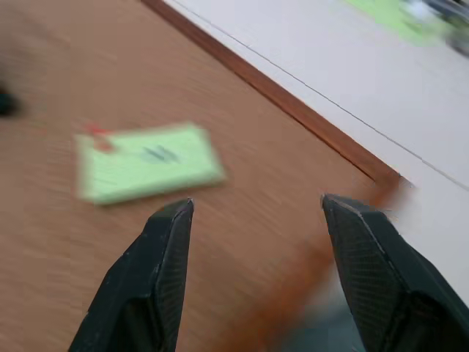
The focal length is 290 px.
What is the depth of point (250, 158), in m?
0.191
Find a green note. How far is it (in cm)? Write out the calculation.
Position in the image: (160, 160)
Opposite edges: (79, 171), (216, 156)
Size in the image = sqrt((216 - 79)**2 + (171 - 156)**2) = 138 px
Actual size ~ 8.2 cm
Distance = focal length * actual size / size in the image = 290 * 8.2 / 138 = 17.2 cm
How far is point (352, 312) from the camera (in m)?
0.082
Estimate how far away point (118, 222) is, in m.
0.154
